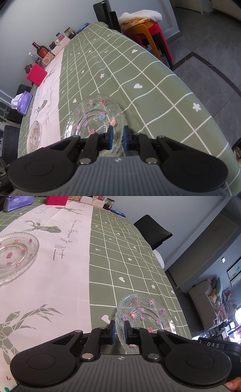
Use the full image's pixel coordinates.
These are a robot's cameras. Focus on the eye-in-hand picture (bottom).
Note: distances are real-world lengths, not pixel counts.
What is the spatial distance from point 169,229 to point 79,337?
1.304 metres

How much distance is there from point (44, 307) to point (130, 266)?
0.783 ft

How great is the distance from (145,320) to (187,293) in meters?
2.594

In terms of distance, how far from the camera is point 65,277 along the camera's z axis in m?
0.177

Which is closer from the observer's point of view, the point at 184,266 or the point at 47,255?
the point at 47,255

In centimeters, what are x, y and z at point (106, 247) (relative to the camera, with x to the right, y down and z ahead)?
(-4.2, -13.9, 30.1)

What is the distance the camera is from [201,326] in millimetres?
1878

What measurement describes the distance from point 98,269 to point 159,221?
1060 millimetres

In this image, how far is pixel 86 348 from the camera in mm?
68

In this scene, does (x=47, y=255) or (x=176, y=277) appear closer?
(x=47, y=255)

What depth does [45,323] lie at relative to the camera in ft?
0.389

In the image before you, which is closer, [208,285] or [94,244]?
[94,244]

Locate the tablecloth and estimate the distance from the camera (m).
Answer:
[128,259], 0.320 m

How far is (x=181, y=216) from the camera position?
83.5 cm

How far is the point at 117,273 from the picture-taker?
25.5 cm

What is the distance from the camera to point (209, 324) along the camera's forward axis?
1.693 metres

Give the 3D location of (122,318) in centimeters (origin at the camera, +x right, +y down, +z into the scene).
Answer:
(0.2, 3.5, 18.1)

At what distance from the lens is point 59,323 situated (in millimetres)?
130
